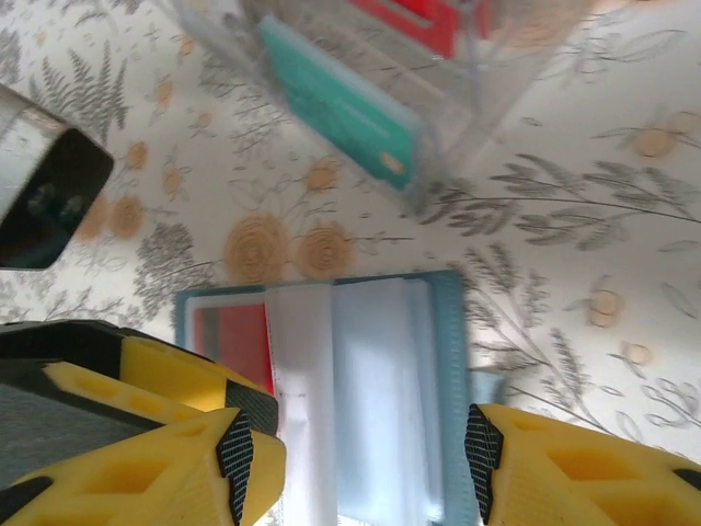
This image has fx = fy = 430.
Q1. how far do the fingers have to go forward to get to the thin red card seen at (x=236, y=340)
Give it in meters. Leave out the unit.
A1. 0.105

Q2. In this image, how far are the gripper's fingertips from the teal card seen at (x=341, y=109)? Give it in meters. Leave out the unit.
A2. 0.120

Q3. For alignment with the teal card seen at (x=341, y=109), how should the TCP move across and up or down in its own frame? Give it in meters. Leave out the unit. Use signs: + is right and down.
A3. [-0.005, -0.056]

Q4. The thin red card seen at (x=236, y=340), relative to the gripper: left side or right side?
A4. left

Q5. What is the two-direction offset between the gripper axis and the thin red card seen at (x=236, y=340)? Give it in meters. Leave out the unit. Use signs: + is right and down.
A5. [-0.058, 0.052]

